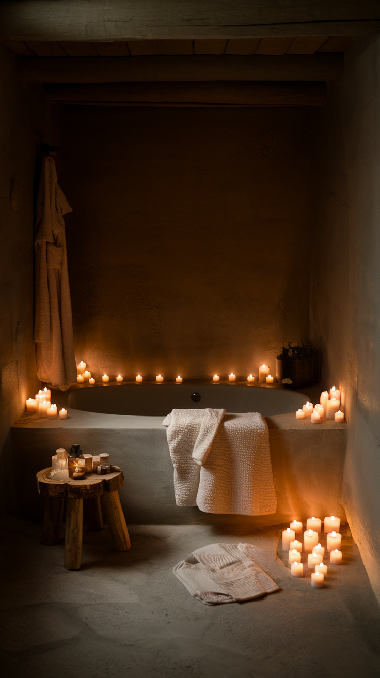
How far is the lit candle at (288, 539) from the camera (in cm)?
255.9
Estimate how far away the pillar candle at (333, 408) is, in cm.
291.4
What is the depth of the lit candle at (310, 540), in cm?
251.4
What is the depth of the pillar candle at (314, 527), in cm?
267.0
